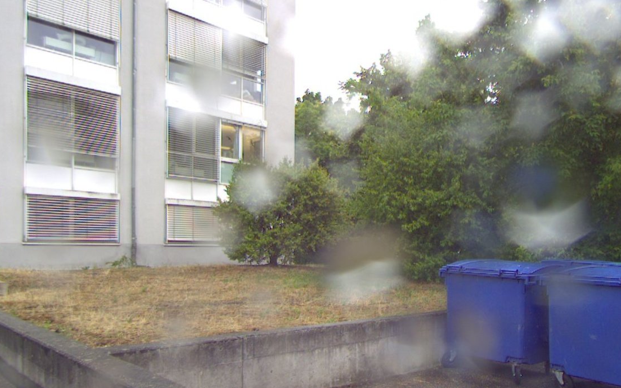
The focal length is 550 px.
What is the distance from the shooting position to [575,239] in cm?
1102

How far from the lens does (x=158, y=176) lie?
18.2 metres

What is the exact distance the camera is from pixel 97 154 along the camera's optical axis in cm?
1834

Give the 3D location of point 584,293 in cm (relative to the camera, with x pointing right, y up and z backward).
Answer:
(282, -99, -560)

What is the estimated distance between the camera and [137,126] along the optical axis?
17.8m

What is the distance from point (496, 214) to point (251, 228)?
698 centimetres

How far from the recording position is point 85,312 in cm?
625

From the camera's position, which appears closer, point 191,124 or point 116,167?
point 116,167

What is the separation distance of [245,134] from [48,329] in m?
20.2

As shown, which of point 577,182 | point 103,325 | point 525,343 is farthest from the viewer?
point 577,182

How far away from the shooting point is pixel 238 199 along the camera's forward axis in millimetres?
16231

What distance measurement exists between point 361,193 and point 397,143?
144cm

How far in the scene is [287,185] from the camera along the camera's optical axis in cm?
1563

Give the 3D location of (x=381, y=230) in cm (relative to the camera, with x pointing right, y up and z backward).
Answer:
(160, -81, -1256)

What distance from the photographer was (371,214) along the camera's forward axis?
41.2 ft

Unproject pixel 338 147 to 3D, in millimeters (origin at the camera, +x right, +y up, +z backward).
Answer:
(1675, 2637, -33582)

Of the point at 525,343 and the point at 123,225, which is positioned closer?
the point at 525,343

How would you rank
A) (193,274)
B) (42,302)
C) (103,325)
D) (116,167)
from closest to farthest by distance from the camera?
(103,325)
(42,302)
(193,274)
(116,167)

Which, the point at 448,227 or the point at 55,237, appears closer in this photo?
the point at 448,227

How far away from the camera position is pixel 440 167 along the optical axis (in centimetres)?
1142

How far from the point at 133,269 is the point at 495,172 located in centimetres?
864

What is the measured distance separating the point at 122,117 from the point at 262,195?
16.9 feet

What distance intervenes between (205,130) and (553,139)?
13159 mm
